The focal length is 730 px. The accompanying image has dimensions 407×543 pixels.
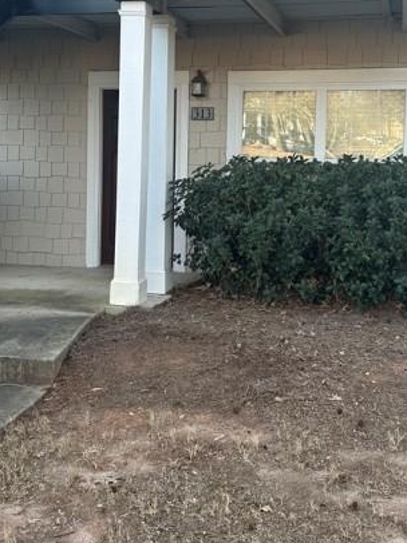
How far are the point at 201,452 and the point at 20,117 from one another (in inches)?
227

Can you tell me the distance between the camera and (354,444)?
3.69 metres

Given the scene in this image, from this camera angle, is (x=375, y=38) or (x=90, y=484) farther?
(x=375, y=38)

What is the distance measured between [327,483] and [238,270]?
3058mm

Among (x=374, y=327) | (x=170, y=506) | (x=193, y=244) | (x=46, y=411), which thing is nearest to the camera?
(x=170, y=506)

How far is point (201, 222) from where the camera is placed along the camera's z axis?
20.9ft

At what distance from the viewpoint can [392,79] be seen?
7196 millimetres

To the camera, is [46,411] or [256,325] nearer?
[46,411]

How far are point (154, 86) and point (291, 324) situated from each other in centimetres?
245

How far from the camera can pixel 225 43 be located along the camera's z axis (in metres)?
7.59

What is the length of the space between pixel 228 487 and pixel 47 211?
5.67 m

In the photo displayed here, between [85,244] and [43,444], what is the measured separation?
476cm

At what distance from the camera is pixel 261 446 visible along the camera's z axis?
12.0 ft

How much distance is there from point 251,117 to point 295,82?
0.59 meters

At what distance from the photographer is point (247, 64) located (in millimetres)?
7565

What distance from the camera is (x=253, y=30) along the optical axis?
7.49m

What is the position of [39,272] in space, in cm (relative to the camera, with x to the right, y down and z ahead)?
(-176, 0, 791)

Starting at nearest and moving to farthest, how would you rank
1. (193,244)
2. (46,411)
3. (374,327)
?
(46,411) < (374,327) < (193,244)

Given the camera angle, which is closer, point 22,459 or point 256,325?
point 22,459

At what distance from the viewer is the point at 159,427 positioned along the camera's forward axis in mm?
3890

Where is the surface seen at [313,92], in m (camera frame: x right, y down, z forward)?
(1.15, -1.86, 7.49)

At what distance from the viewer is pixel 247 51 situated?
754 centimetres

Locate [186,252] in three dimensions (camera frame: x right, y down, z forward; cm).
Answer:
(-18, -21, 780)
